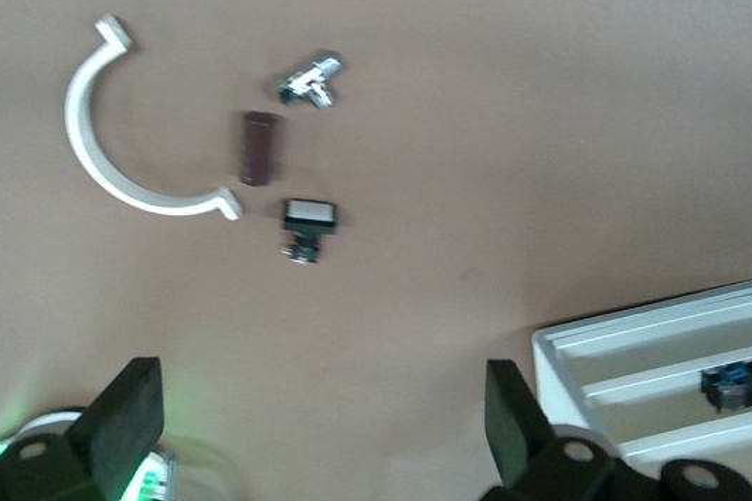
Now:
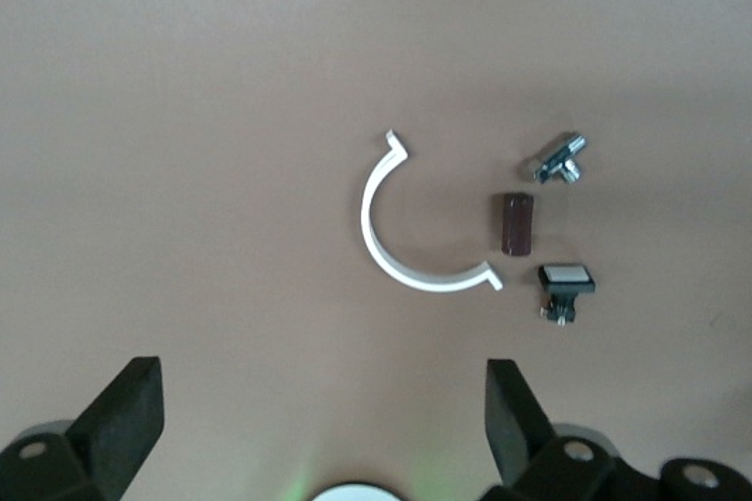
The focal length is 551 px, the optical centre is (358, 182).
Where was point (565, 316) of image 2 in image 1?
[307, 255]
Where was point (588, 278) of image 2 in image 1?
[332, 218]
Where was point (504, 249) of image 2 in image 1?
[243, 175]
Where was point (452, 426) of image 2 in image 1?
[185, 358]
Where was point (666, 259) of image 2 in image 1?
[421, 207]
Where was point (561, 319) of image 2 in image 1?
[303, 258]
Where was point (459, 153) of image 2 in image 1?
[196, 56]
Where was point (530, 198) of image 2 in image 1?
[273, 121]
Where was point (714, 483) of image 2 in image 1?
on the gripper
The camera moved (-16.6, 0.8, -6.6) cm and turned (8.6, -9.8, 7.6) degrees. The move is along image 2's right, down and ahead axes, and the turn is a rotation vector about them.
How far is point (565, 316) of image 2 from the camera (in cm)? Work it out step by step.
In image 1: (307, 255)
Lens distortion: small
With the camera's turn undone = (307, 255) rotated by (-8.6, 9.8, -7.6) degrees = (417, 342)
Shift in x = 417 - 565 = -148 px
Pixels from centre = 417 - 358 = 59 px
Depth = (focal length · move right - pixels from centre · move ahead) / shift = (551 · (-16.6) - 59 · (-6.6)) / (-148) = (-9146.6 - (-389.4)) / (-148) = -8757.2 / (-148) = 59.2 cm
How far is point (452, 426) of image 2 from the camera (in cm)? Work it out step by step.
In image 1: (185, 358)
Lens distortion: small
With the camera's turn undone = (185, 358) rotated by (-8.6, 9.8, -7.6) degrees = (307, 462)
Shift in x = 307 - 452 = -145 px
Pixels from centre = 307 - 358 = -51 px
Depth = (focal length · move right - pixels from centre · move ahead) / shift = (551 · (-16.6) - (-51) · (-6.6)) / (-145) = (-9146.6 - 336.6) / (-145) = -9483.2 / (-145) = 65.4 cm
